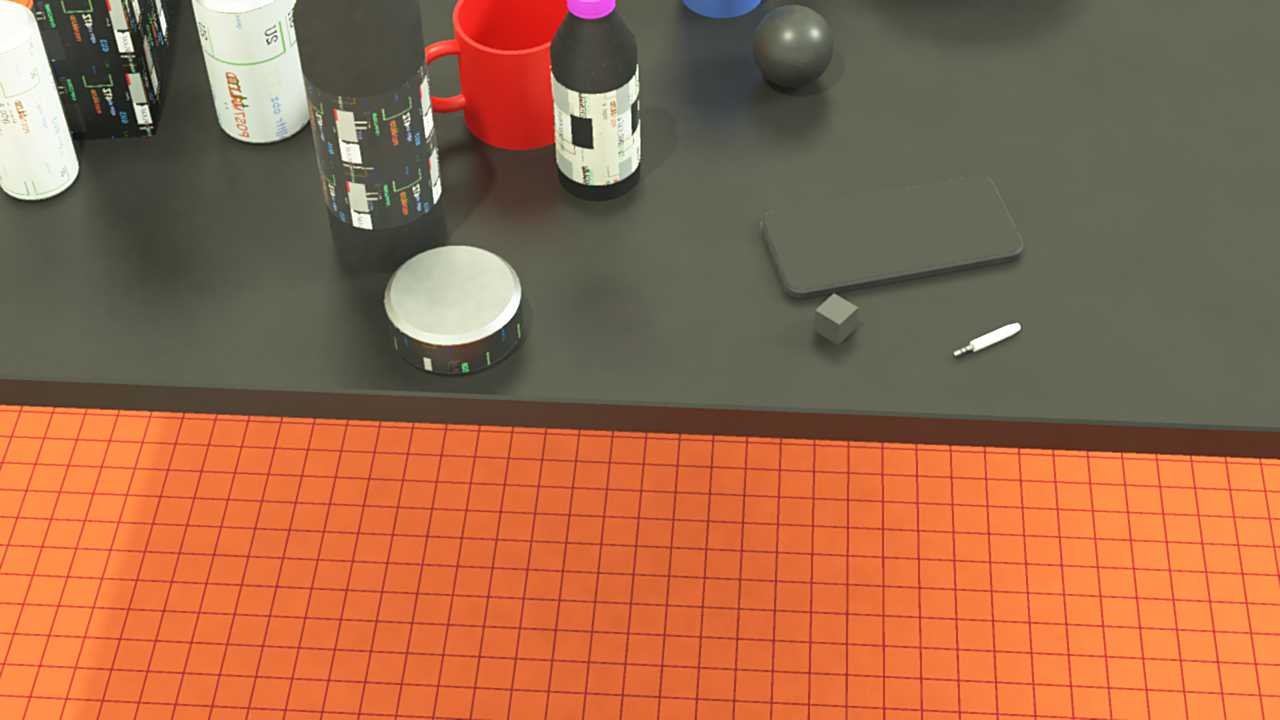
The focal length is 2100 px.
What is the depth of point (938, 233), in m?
1.371
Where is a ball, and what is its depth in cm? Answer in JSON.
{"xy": [793, 46], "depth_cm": 144.0}
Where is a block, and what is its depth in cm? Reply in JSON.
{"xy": [836, 319], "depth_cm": 130.7}
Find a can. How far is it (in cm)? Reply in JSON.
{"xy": [454, 309], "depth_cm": 129.7}
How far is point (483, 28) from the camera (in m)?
1.455
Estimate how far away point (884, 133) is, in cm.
144.8
